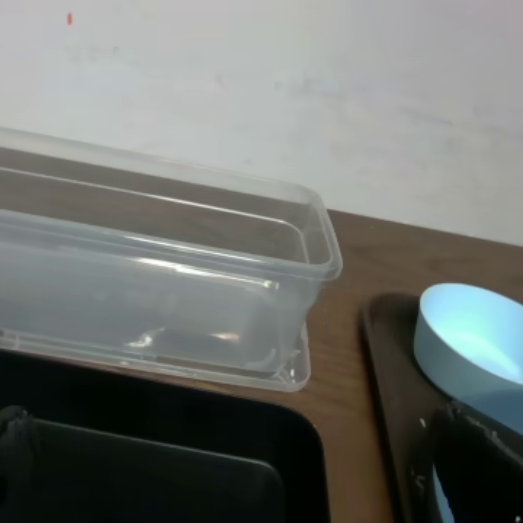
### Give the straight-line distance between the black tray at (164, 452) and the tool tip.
around 19.9 centimetres

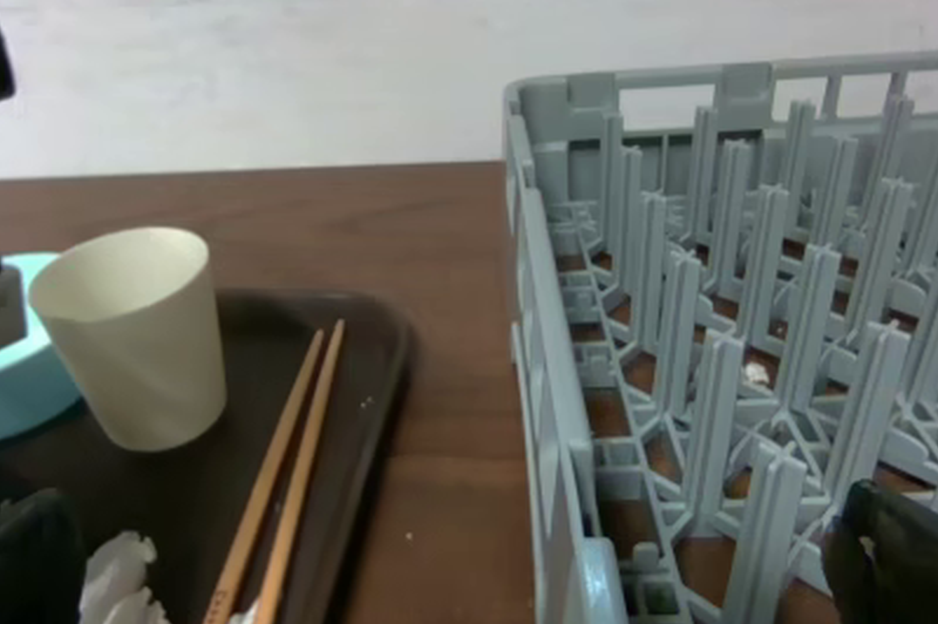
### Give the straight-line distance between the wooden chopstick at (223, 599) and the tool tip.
around 21.0 centimetres

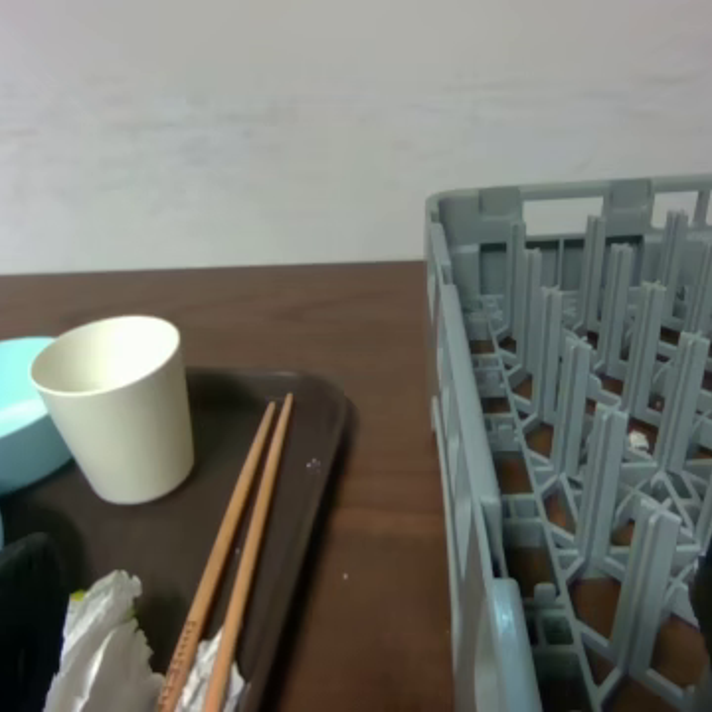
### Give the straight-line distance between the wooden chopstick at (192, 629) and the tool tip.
around 21.0 centimetres

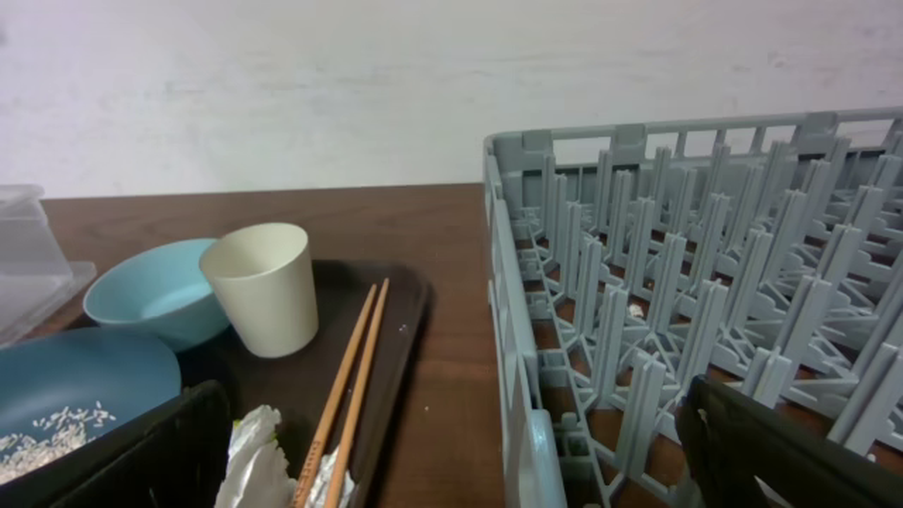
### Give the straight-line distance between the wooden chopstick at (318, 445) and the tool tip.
around 21.1 centimetres

